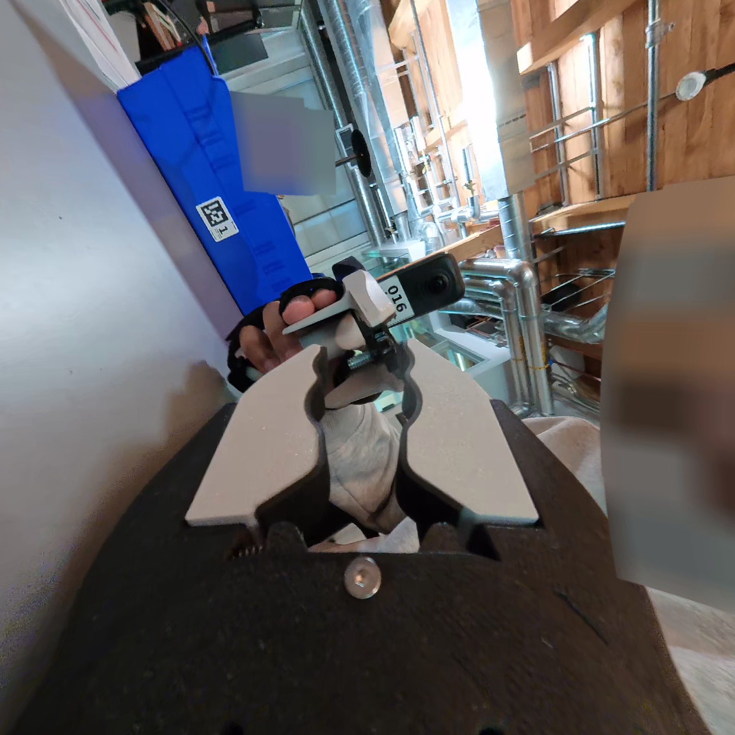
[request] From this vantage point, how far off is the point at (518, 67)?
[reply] 221.3 cm from the camera.
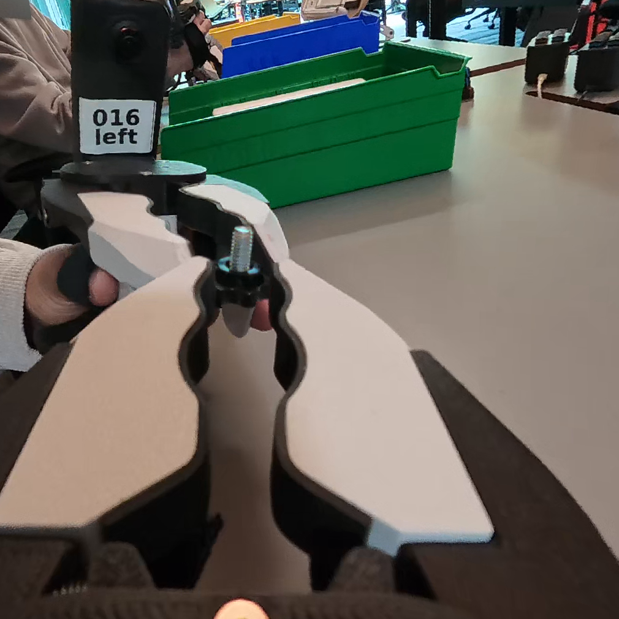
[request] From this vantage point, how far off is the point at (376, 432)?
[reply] 8.2 cm from the camera.
